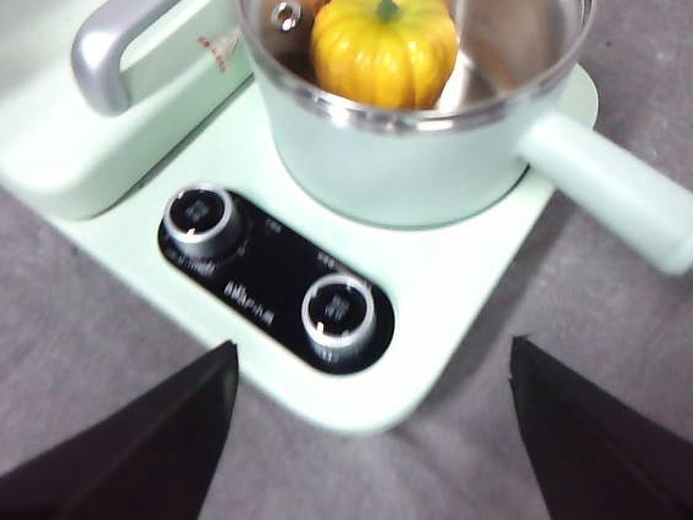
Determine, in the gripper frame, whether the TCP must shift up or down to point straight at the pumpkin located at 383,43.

Shift up.

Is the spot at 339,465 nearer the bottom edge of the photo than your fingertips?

Yes.

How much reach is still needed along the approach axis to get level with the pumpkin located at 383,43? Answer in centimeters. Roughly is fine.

About 19 cm.

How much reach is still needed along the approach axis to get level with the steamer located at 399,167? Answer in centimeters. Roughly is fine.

About 12 cm.

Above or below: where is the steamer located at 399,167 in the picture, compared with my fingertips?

The steamer located at 399,167 appears above the fingertips in the picture.

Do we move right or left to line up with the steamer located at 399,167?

Right, I think.

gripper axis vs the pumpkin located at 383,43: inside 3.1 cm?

no

